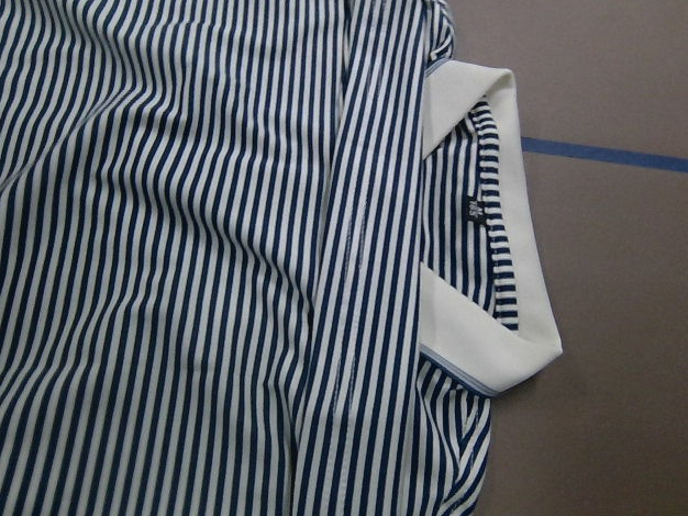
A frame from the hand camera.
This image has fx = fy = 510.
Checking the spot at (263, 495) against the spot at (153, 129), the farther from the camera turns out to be the spot at (153, 129).
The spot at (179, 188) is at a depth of 25.7 cm.
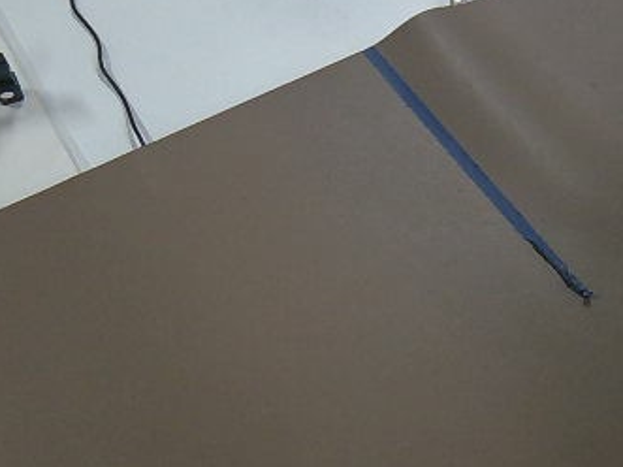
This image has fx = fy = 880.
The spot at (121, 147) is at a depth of 74.7 cm.
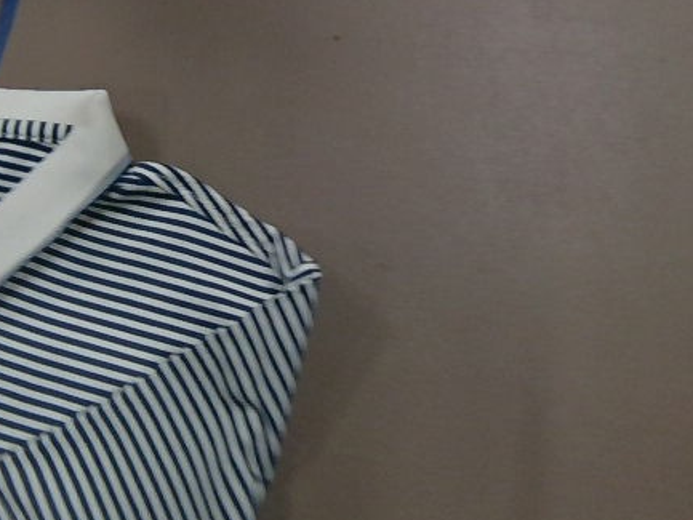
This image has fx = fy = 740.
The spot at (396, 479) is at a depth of 32.9 cm.
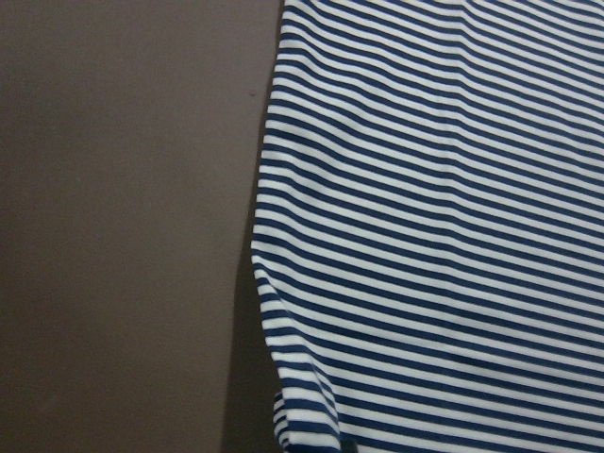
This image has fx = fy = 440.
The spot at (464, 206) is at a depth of 21.4 cm.
